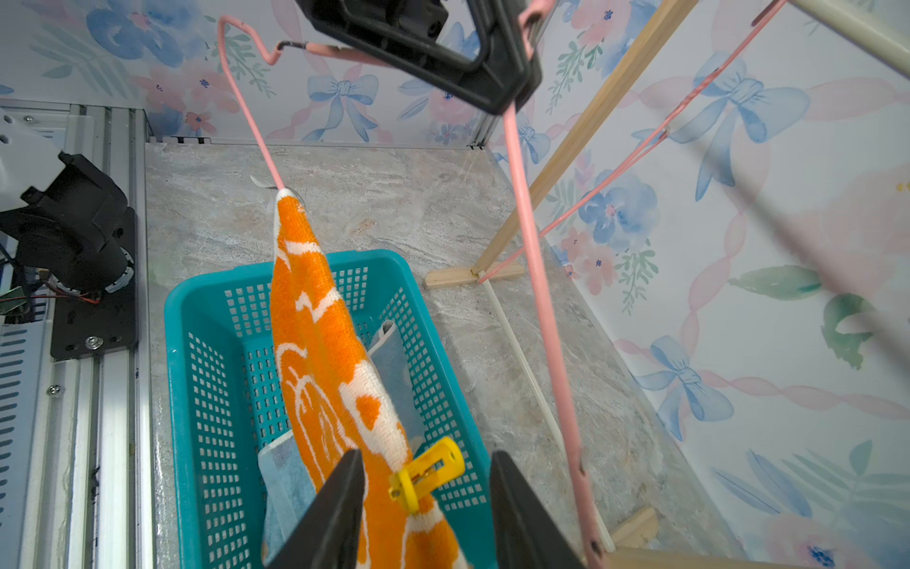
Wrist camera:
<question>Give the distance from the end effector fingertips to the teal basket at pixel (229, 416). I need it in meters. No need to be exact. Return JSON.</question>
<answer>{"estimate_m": 0.35}</answer>
